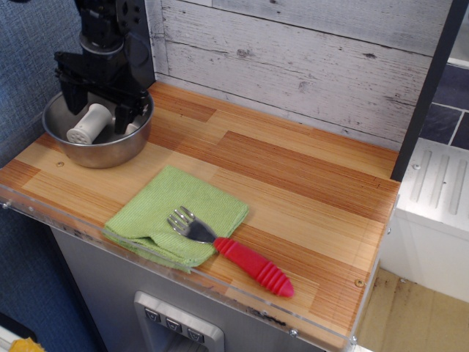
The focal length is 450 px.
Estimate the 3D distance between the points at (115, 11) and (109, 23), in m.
0.014
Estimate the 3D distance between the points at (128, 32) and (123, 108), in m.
0.079
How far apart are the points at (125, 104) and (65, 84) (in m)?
0.066
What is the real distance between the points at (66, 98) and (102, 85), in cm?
5.8
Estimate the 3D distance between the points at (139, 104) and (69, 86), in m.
0.073
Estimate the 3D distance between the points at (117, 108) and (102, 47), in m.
0.071
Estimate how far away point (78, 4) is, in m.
0.387
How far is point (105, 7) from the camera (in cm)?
38.9
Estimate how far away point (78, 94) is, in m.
0.483
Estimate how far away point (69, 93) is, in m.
0.467
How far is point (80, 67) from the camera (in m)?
0.449
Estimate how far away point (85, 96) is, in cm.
50.3
